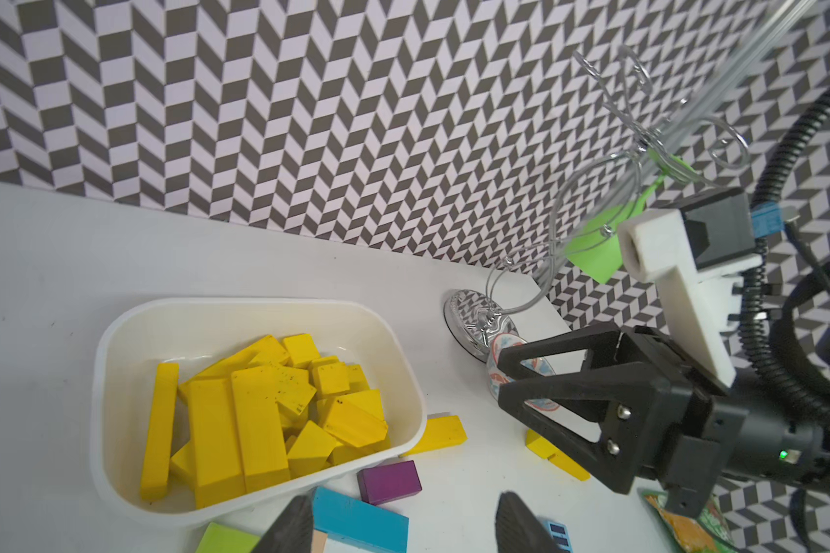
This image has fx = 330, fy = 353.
Input: Which way, left or right in the image, would the teal block at [360, 521] be shoved if the lime-green block at [222, 551] were pushed straight into it?
Output: Right.
Input: From the camera's view, the space between the teal block at [360, 521] and the lime-green block at [222, 551] lies on which side of the lime-green block at [222, 551], right or left?
Output: Right.
